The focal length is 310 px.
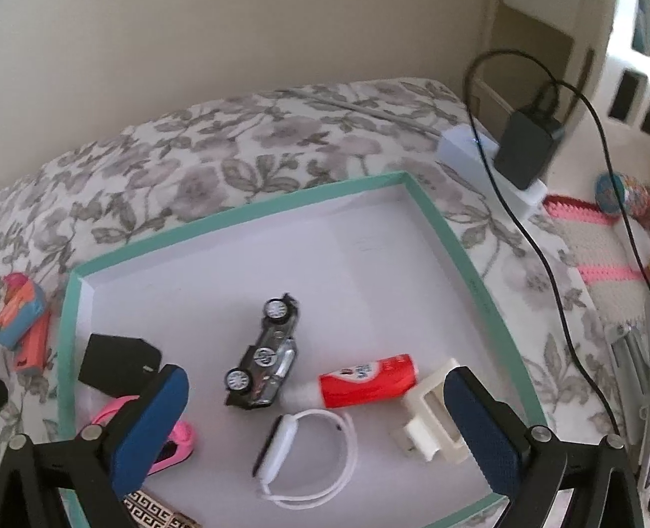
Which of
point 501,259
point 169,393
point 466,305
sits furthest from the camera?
point 501,259

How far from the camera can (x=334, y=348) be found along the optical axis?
186 millimetres

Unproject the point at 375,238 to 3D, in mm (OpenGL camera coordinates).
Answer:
(38, 19, -230)

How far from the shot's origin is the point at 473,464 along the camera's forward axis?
0.458 feet

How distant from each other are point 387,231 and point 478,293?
0.085 meters

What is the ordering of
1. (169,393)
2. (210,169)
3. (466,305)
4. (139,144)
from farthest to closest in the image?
(139,144) > (210,169) > (466,305) > (169,393)

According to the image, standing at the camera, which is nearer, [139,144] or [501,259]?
[501,259]

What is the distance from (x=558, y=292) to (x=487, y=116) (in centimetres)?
36.3

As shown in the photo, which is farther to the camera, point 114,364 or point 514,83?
point 514,83

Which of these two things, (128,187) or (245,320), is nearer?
(245,320)

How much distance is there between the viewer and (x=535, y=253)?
22.3cm

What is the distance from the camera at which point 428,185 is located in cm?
26.6

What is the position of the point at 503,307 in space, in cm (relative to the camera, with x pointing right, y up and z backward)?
(13.1, -3.0, -19.8)

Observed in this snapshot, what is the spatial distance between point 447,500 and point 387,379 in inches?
3.45

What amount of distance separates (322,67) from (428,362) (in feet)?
1.418

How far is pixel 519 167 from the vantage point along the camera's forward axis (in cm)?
21.5

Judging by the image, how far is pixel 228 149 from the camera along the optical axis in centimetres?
30.7

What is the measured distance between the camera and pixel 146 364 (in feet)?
0.539

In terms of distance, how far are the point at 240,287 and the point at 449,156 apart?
0.752 ft

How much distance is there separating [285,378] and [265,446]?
1.68 inches

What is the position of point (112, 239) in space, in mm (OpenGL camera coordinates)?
(-203, 25, -244)

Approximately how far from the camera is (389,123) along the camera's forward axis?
324 mm

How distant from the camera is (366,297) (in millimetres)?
204
